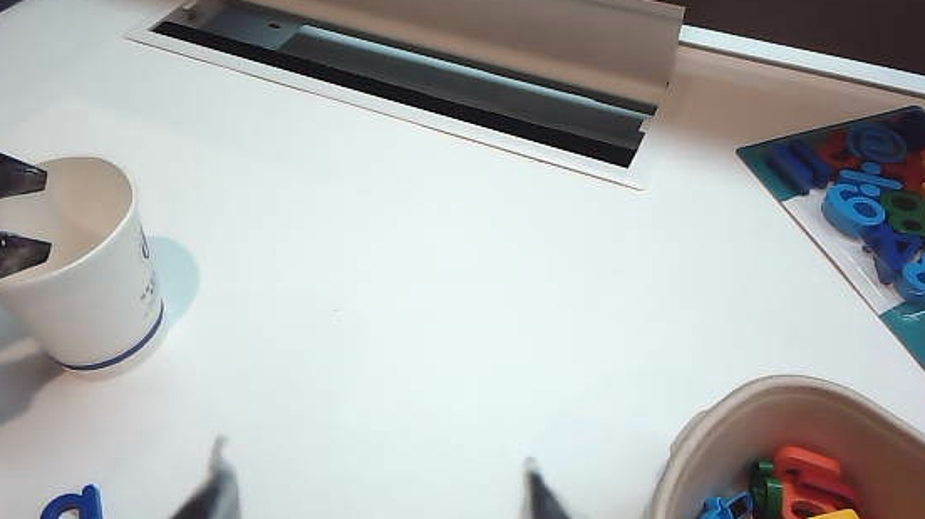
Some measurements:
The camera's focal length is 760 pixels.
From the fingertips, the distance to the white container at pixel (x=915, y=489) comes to 10.5 in.
